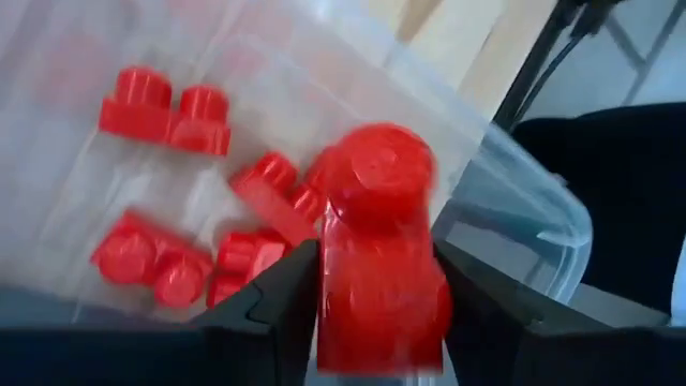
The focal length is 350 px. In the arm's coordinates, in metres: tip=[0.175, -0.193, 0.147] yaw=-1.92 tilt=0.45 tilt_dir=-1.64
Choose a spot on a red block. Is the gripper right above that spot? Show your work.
Red block: pixel (381, 252)
Where the gripper would land: (273, 182)
Offset right in the image ~ -0.011 m, after correcting for the viewing angle (in raw pixels, the point is right of the landing spot)
Offset up in the image ~ 0.011 m, after correcting for the viewing angle (in raw pixels, the point is below the landing spot)
Image right, in the arm's axes = (cos(yaw), sin(yaw)) = (cos(-1.92), sin(-1.92)) = (-0.342, -0.940)
Image up, in the arm's axes = (-sin(yaw), cos(yaw)) = (0.940, -0.342)
Move = offset right * image right + offset up * image up = -0.011 * (-0.342, -0.940) + 0.011 * (0.940, -0.342) = (0.014, 0.007) m
New position = tip + move = (0.175, -0.193) + (0.014, 0.007) = (0.189, -0.186) m
Distance to move = sqrt(0.014**2 + 0.007**2) = 0.016 m
Lined up (within 0.02 m)? 0.016 < 0.02, so yes
